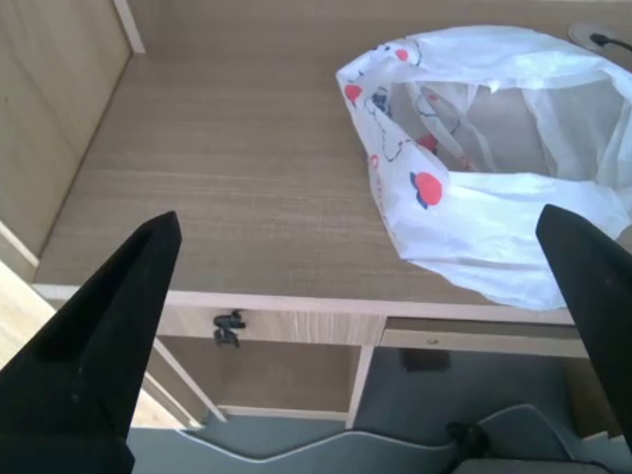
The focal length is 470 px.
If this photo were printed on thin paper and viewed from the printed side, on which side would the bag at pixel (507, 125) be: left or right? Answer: Right.
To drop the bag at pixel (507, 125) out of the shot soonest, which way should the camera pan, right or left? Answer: Left.
